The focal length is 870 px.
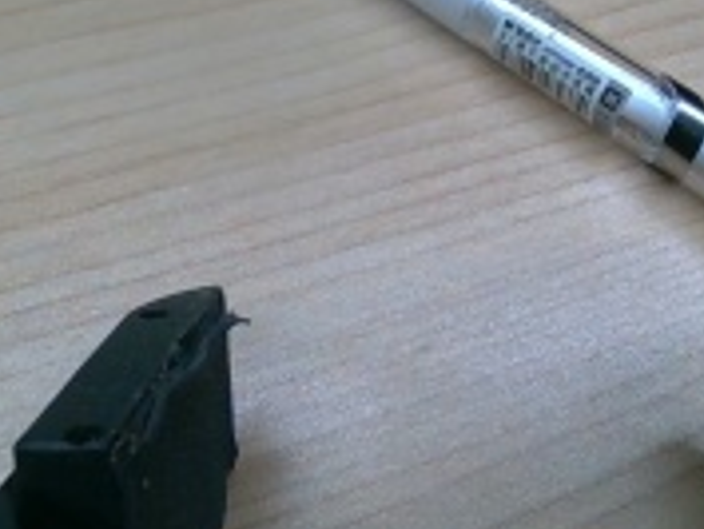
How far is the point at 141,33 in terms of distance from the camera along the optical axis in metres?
0.15

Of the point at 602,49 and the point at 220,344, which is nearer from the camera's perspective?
the point at 220,344

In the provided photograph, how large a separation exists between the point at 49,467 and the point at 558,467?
0.209ft

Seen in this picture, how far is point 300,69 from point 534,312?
57mm

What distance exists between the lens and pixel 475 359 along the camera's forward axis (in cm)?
11.3

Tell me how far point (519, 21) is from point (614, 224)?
0.04 m

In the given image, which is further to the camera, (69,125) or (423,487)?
(69,125)

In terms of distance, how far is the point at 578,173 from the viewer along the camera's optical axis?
12.9 cm

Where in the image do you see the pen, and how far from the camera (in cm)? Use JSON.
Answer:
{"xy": [666, 125], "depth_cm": 12.3}

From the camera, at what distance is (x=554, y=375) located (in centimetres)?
11.2

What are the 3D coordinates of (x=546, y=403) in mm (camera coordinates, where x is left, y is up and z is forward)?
(-25, -18, 110)

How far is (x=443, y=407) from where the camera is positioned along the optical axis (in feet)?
0.36

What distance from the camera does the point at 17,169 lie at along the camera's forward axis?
0.438ft

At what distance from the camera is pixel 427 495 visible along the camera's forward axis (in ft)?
0.34

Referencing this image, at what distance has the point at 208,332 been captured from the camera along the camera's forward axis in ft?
0.28

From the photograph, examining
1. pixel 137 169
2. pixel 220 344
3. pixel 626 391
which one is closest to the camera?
pixel 220 344

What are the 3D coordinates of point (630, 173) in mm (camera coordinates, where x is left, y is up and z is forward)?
(-42, 14, 129)

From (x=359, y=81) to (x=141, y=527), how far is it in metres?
0.09
